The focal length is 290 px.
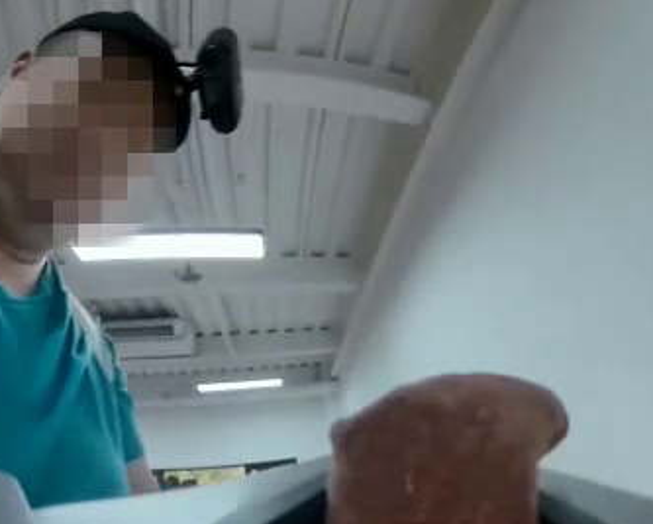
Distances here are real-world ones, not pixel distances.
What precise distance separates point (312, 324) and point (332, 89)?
2951 millimetres

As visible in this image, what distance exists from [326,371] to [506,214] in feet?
13.302

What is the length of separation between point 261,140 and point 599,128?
170.2cm

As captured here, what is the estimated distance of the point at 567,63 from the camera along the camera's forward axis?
0.709 meters

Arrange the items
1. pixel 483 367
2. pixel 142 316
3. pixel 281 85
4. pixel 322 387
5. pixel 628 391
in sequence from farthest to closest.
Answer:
pixel 322 387, pixel 142 316, pixel 281 85, pixel 483 367, pixel 628 391

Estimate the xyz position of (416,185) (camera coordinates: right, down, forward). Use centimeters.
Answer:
(49.9, -45.3, 166.6)

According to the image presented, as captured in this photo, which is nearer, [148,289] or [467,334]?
[467,334]

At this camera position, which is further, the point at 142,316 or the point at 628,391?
the point at 142,316

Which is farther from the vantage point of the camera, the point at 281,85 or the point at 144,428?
the point at 144,428

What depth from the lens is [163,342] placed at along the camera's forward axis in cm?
323.4

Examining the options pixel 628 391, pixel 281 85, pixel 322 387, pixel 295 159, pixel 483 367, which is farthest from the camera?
pixel 322 387

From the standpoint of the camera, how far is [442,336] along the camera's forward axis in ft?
4.687

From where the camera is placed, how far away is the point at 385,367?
2.264 meters

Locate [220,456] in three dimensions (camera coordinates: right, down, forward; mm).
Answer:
(-1663, 2652, 3772)

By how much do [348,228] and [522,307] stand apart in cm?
171.8

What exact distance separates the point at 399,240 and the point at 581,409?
1.562m

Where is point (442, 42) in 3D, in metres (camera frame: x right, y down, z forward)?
(0.494, -1.122, 1.285)

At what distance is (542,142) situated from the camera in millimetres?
832

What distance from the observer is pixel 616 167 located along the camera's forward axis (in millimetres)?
559

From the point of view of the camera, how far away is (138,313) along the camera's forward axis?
320.8 centimetres

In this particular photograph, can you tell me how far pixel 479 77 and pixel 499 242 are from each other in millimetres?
778

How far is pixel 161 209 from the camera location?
2203 mm

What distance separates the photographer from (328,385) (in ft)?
13.776
